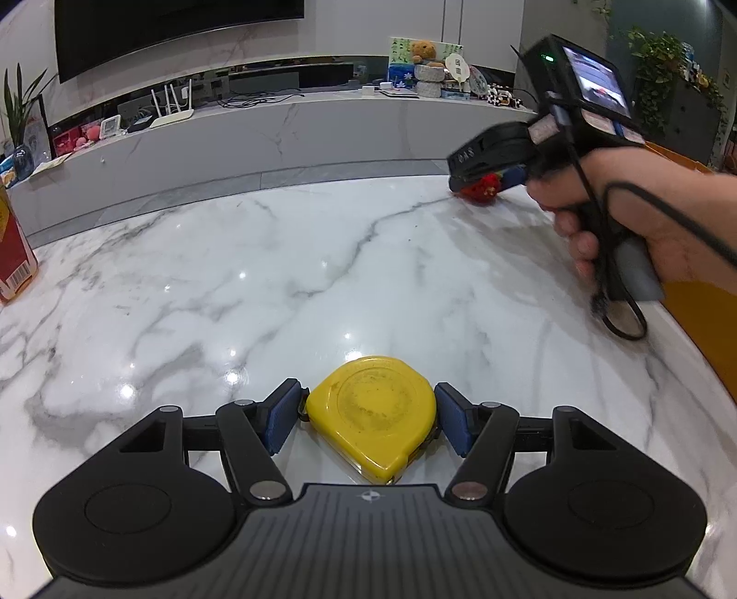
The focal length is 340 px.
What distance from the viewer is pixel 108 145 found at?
1.035m

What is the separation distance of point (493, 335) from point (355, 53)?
1673 millimetres

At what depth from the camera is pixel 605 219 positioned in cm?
16.4

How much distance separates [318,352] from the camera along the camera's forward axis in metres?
0.186

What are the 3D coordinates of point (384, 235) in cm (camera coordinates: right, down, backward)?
(1.1, -5.8, -27.5)

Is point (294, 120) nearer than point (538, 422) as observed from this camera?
No

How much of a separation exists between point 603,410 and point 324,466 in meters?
0.155

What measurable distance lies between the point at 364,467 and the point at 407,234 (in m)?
0.202

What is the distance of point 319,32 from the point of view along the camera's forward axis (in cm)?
120.7

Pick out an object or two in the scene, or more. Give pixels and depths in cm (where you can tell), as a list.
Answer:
- yellow tape measure (372,414): 13.1 cm
- black cable (603,265)
- white marbled counter (276,286): 22.5 cm

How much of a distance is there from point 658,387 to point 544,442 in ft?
0.532

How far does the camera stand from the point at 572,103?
5.84 inches

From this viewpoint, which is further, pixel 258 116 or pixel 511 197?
pixel 258 116

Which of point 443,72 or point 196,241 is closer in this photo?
point 196,241

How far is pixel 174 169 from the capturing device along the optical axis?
123.4cm

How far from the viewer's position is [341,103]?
1.265 metres

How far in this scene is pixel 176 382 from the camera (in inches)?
6.49

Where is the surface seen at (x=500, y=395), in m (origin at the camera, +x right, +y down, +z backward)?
(0.068, 0.047, -0.168)
